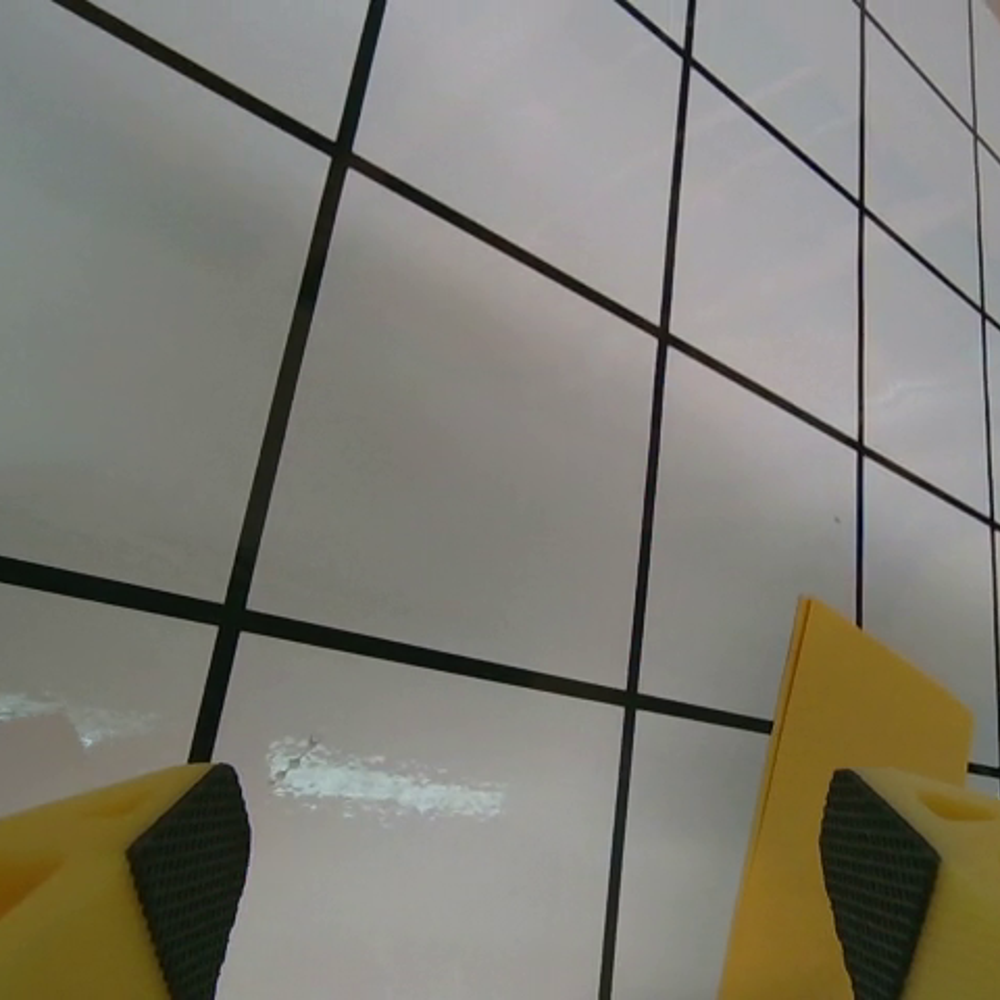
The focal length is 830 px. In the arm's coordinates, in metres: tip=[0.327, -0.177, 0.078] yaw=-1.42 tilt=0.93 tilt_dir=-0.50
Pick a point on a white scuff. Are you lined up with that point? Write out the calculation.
White scuff: pixel (307, 771)
Where the gripper would land if lowered straight down: (284, 765)
Error right in the image: about 0.004 m
Error up in the image: about -0.002 m
Image right, in the arm's axes = (cos(yaw), sin(yaw)) = (cos(-1.42), sin(-1.42)) = (0.150, -0.989)
Image up, in the arm's axes = (-sin(yaw), cos(yaw)) = (0.989, 0.150)
Move = error right * image right + error up * image up = 0.004 * (0.150, -0.989) + (-0.002) * (0.989, 0.150) = (-0.001, -0.004) m
Target = tip + move = (0.327, -0.177) + (-0.001, -0.004) = (0.326, -0.181) m
Distance to move = sqrt((-0.001)^2 + (-0.004)^2) = 0.004 m
Lined up (within 0.02 m)? 0.004 < 0.02, so yes
